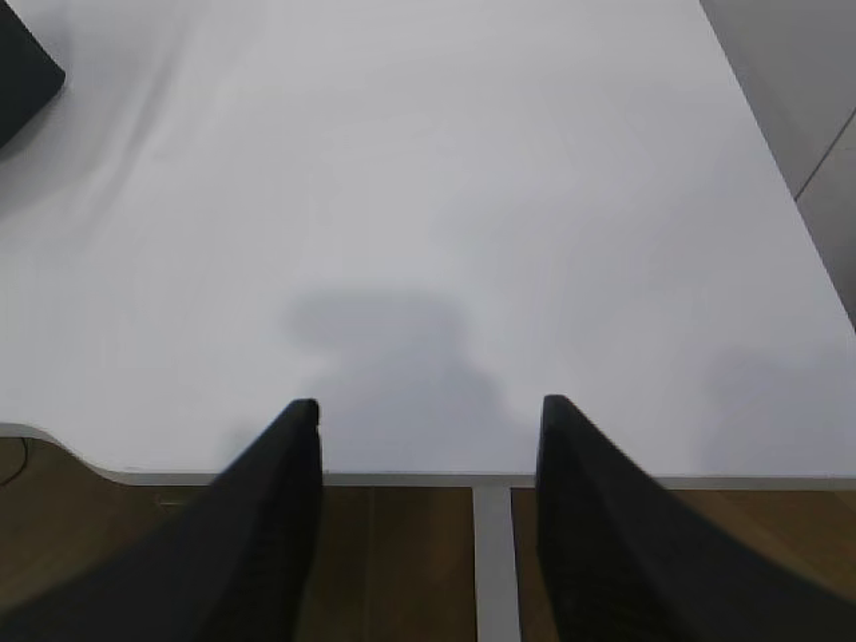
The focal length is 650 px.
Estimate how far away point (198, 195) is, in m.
0.402
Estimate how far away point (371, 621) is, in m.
0.944
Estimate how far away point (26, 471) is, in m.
1.068
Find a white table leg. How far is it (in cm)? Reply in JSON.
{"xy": [498, 614], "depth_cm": 93.4}
